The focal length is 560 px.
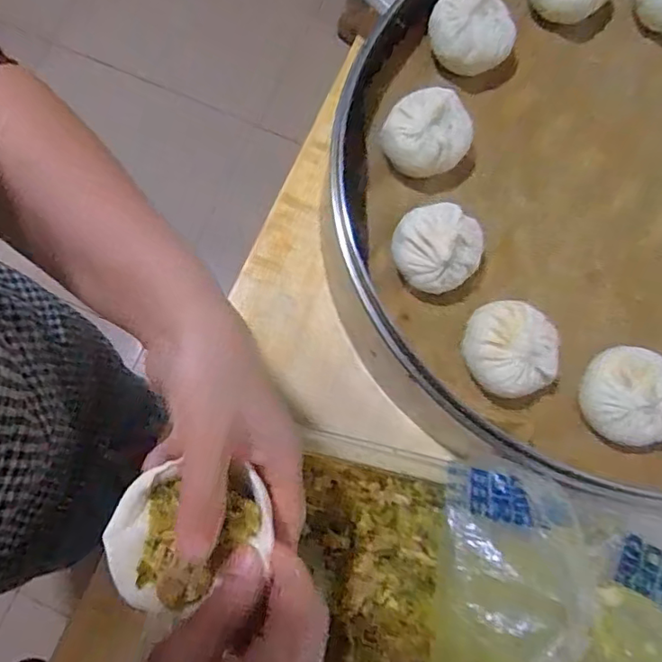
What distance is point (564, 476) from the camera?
36.1cm

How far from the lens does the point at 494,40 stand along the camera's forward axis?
1.377 feet

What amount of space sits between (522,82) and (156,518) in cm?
41.4

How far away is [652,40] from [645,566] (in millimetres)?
389

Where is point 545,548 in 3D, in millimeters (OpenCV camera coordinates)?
(115, 118, 322)

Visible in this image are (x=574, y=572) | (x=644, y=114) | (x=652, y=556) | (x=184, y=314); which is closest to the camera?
(x=184, y=314)

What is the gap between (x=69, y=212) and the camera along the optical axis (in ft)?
0.867

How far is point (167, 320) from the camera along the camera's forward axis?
9.96 inches

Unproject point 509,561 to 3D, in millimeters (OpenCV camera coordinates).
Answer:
(96, 127, 324)

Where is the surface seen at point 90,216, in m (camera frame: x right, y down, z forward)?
(-0.119, -0.057, 0.267)

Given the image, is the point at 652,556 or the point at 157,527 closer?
the point at 157,527

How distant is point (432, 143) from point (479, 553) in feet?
0.868

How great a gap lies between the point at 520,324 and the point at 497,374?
0.035 metres

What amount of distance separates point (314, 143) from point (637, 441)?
13.33 inches

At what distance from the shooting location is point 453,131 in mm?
403

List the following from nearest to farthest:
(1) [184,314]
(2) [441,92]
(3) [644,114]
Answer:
(1) [184,314] → (2) [441,92] → (3) [644,114]

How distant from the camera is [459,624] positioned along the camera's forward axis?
32.0cm

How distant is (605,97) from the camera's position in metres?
0.460

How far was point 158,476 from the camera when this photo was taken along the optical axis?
0.258 metres

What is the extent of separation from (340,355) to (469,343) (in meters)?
0.115

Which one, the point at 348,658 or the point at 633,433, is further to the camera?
the point at 633,433

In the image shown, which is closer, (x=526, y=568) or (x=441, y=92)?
(x=526, y=568)

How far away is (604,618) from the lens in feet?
1.114
